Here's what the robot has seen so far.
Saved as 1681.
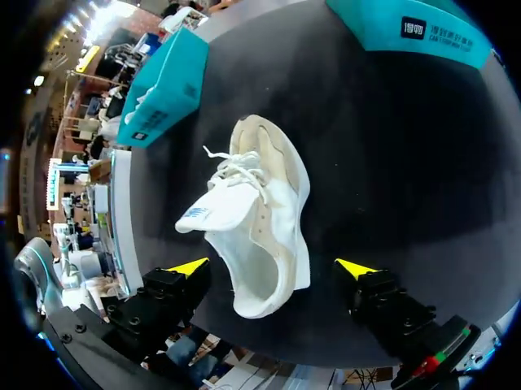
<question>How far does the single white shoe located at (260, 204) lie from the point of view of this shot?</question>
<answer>18.1 cm</answer>
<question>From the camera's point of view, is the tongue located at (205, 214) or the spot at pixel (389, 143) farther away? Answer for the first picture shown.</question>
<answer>the spot at pixel (389, 143)</answer>
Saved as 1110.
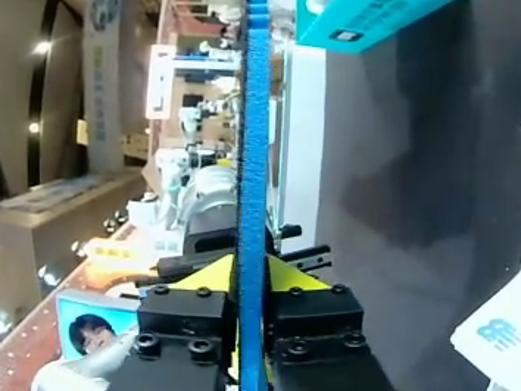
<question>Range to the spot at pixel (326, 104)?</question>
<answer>82.0 cm</answer>
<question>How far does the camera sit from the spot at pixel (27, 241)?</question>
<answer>407.0 cm</answer>
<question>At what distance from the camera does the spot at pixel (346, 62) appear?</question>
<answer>66.3 cm</answer>
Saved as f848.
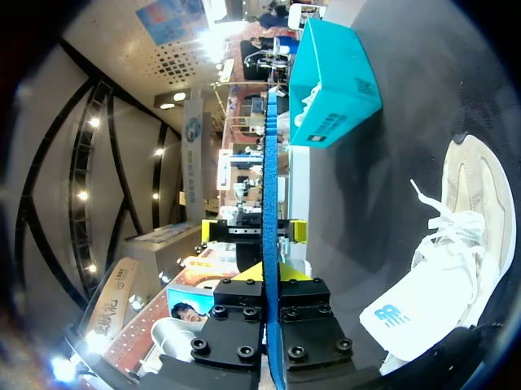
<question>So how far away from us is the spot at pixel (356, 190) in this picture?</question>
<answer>39.8 cm</answer>
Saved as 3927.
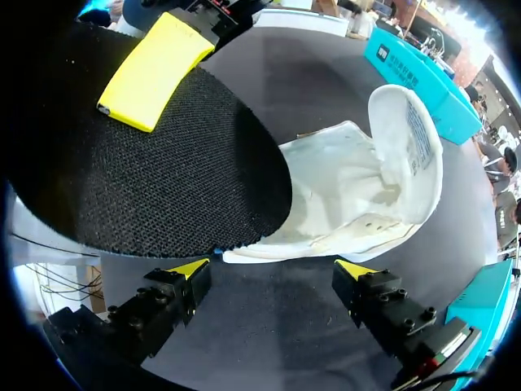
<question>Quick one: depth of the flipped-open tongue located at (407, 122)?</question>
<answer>7.2 cm</answer>
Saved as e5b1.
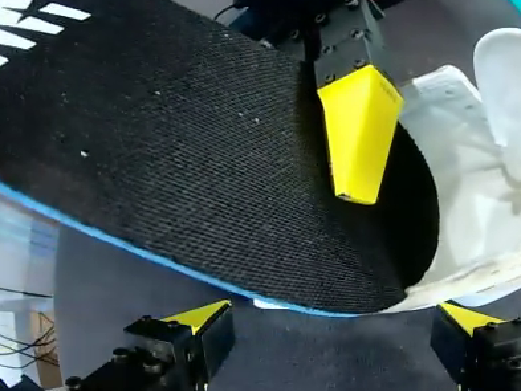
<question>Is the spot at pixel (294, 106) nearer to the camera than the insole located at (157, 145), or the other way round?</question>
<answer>the insole located at (157, 145)</answer>
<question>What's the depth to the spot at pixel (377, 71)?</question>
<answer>7.1 cm</answer>
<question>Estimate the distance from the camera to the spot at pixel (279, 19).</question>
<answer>11.5 cm</answer>
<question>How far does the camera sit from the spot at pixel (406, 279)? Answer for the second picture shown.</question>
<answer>42.7 cm</answer>
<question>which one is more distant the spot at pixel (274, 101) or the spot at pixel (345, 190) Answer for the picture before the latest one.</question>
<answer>the spot at pixel (274, 101)</answer>
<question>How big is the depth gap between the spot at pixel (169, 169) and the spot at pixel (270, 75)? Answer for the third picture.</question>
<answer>175.5 cm</answer>
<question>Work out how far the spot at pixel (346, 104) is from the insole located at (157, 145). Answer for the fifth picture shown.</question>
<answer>5.3 cm</answer>
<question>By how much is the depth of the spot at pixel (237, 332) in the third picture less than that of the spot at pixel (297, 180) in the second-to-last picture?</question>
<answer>11.5 cm</answer>
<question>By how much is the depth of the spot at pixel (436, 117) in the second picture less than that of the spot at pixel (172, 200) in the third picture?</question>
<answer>671.5 cm</answer>
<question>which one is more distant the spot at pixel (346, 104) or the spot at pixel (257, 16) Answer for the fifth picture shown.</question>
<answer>the spot at pixel (257, 16)</answer>
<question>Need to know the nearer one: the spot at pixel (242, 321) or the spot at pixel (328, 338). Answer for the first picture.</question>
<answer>the spot at pixel (328, 338)</answer>
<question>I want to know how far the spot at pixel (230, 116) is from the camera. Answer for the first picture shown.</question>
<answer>32.5 cm</answer>
